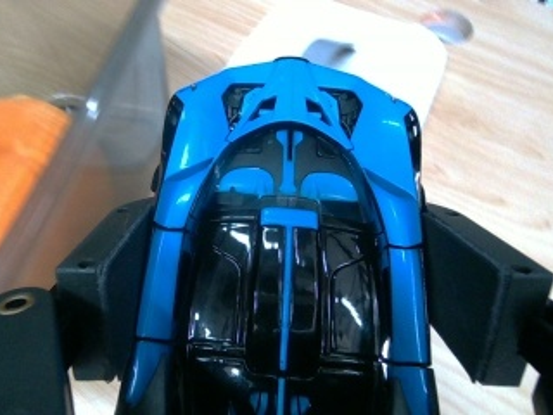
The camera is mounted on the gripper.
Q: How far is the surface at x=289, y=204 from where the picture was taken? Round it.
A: 8 centimeters
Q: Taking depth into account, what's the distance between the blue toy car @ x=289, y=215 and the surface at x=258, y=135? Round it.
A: 2 centimeters
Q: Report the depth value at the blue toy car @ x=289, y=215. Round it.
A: 8 centimeters
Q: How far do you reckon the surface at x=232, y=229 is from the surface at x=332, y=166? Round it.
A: 3 centimeters
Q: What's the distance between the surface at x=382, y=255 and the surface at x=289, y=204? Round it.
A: 2 centimeters
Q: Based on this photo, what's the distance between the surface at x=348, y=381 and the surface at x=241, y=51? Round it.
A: 34 centimeters
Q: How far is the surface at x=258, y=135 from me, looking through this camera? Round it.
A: 9 centimeters
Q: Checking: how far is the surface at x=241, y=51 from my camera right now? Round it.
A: 36 centimeters
